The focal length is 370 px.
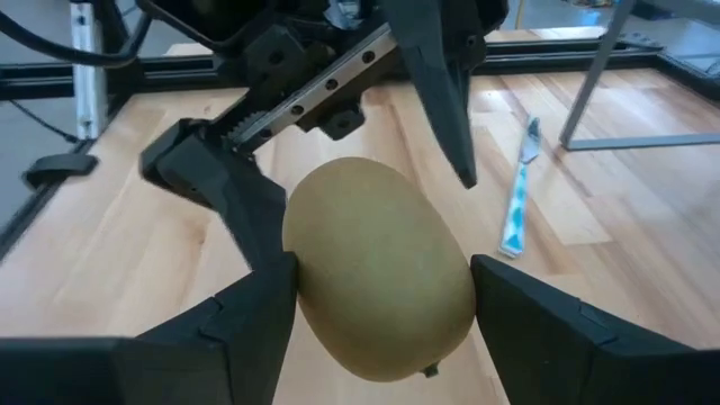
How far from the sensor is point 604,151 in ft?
1.214

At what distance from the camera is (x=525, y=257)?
0.271 metres

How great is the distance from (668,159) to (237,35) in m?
0.416

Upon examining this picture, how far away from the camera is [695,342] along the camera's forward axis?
0.221 metres

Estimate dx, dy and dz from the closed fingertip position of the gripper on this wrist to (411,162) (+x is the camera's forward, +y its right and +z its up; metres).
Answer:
(0.250, 0.042, 0.060)

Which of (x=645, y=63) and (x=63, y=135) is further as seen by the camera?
(x=645, y=63)

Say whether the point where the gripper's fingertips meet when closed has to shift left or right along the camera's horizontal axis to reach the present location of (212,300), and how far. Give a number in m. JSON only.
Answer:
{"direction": "left", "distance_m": 0.040}

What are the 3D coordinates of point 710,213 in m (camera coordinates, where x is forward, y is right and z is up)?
(0.303, 0.296, -0.007)

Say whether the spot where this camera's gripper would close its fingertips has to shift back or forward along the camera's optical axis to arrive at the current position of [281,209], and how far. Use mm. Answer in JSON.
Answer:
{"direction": "forward", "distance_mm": 67}

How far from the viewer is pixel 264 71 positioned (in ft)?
0.524

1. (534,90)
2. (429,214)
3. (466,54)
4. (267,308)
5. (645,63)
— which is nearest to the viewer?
(267,308)

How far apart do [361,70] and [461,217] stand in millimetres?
177

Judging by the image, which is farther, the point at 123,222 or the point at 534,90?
the point at 534,90

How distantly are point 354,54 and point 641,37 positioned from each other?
1.989 ft

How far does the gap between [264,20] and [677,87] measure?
56.6 centimetres

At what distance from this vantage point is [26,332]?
0.231 metres

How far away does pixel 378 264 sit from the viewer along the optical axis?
0.089m

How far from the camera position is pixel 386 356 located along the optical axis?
0.089 m

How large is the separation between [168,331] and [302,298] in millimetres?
45

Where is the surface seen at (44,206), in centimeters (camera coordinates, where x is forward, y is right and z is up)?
(31.8, -27.7, -0.1)

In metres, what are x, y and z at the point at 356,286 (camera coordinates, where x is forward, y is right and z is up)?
(0.088, 0.000, -0.020)

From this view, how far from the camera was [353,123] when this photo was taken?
0.626 ft

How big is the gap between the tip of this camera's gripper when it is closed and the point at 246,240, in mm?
62

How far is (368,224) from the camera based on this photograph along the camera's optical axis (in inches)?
3.69

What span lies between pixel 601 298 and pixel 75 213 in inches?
16.45

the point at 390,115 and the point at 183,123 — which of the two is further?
the point at 390,115

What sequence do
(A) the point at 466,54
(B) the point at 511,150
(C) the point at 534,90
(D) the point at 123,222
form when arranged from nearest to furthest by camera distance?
(A) the point at 466,54 → (D) the point at 123,222 → (B) the point at 511,150 → (C) the point at 534,90
